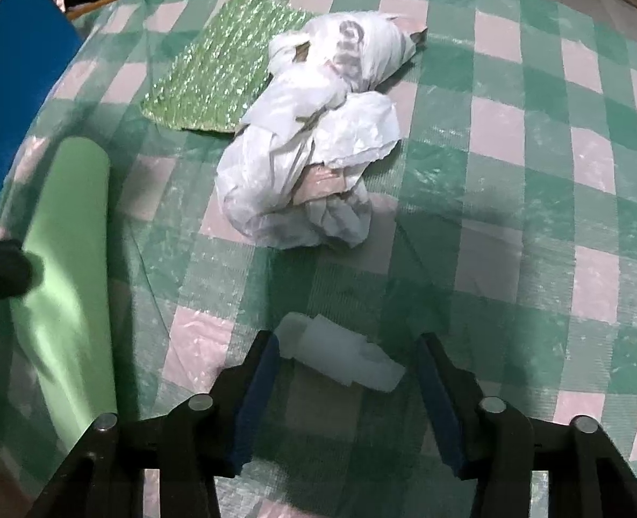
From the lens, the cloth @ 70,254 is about 12.1 cm away.
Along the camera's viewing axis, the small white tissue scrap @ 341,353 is 12.5 cm out.
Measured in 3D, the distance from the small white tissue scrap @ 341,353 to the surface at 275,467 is 5.6 cm.
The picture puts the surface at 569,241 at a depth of 12.3 cm.
